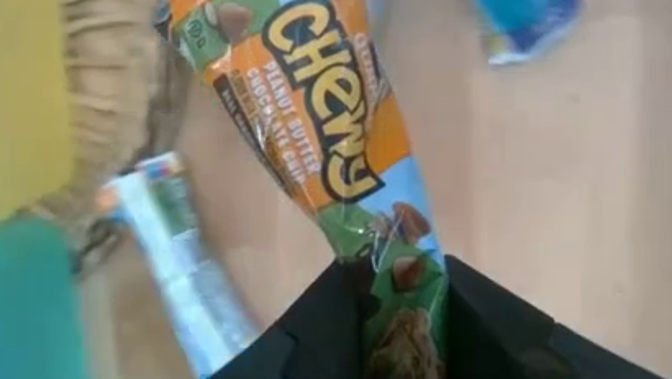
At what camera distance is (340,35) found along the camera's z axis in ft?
0.288

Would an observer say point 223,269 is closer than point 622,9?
No

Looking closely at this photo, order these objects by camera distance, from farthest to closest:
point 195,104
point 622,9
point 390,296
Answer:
point 195,104
point 622,9
point 390,296

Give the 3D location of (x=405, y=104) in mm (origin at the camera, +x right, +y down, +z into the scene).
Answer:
(31, -38, 238)

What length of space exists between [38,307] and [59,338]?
2.0 cm

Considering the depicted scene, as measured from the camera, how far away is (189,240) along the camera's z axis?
24.7 cm

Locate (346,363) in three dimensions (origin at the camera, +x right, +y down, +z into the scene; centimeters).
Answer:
(0.2, 2.5, 7.6)

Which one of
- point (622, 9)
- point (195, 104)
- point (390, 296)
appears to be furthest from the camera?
point (195, 104)

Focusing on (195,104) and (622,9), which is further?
(195,104)

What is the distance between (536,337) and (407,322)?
2.3cm

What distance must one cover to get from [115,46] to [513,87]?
0.188m

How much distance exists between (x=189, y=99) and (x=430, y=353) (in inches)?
8.01

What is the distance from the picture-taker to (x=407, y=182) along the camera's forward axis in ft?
0.295

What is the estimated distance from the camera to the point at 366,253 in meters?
0.087

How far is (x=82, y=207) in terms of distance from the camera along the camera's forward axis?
26.9 cm

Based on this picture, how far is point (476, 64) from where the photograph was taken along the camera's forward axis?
23.0 cm

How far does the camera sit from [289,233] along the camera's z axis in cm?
25.7

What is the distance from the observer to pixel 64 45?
26.1 cm

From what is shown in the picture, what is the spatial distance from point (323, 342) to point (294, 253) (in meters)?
0.192

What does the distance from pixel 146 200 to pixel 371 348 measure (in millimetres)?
185

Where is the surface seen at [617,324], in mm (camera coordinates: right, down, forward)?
(126, 60, 234)

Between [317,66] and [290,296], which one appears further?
[290,296]

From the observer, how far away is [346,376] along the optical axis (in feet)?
0.249
